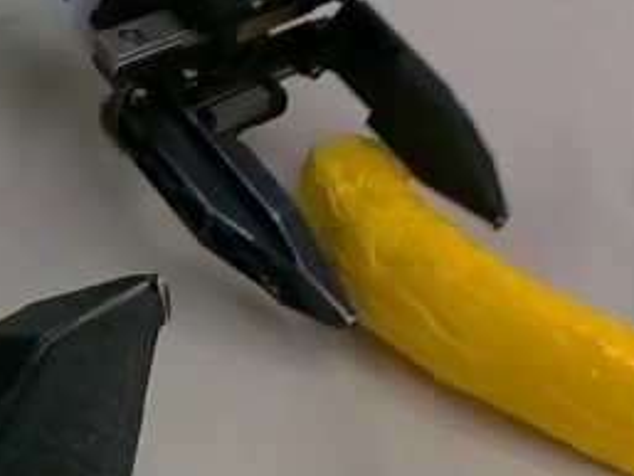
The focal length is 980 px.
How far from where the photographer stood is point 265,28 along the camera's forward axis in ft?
0.803

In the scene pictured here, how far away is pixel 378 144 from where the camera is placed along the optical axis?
10.19 inches

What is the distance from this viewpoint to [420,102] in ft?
0.866

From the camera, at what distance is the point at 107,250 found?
263 mm

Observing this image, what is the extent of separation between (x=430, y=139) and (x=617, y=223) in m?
0.081

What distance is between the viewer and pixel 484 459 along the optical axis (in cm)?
22.8

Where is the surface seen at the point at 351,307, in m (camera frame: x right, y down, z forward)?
(0.009, 0.016, 0.227)

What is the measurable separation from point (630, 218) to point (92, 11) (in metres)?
0.177

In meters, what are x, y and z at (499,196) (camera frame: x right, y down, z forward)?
(0.050, -0.012, 0.262)

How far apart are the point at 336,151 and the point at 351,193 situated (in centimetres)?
1.8

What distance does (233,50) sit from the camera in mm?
242

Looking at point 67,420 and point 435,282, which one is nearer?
point 67,420

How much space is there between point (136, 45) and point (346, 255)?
69mm

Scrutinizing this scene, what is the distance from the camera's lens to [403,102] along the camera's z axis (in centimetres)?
26.7

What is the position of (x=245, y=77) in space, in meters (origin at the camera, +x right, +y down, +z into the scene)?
(-0.018, -0.042, 0.255)

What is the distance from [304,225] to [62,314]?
14.9cm

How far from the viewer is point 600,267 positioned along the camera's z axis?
0.287 m

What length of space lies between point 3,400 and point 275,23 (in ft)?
0.620

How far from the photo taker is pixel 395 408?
241 millimetres
